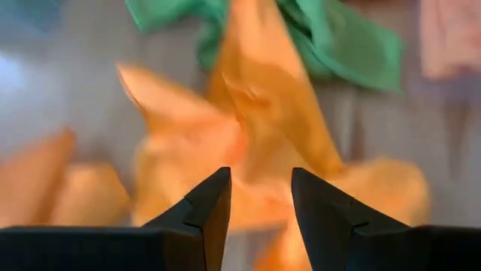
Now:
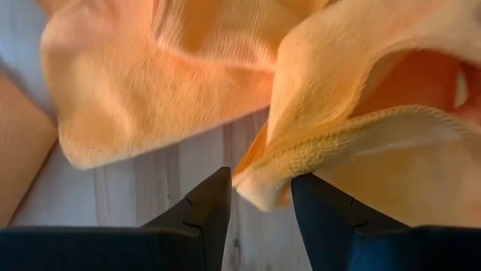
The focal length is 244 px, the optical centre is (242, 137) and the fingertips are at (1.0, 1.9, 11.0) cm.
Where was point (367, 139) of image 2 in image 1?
out of view
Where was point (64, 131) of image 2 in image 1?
[135, 208]
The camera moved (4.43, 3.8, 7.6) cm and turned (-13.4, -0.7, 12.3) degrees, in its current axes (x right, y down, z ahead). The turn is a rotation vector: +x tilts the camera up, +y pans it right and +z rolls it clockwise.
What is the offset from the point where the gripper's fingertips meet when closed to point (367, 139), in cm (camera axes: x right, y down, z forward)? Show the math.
In image 1: out of view, so can't triangulate
Depth by eye ~ 9.8 cm
Right of the camera = (x - centre x) * depth / focal length = (367 - 242) * 9.8 / 244 = 5.0 cm
Down from the camera = (y - centre y) * depth / focal length = (139 - 137) * 9.8 / 244 = 0.1 cm
Offset = (right, down, depth) - fingertips = (5.0, 0.1, 9.8) - (1.0, 1.9, 11.0) = (4.0, -1.8, -1.2) cm
Between the fingers? no
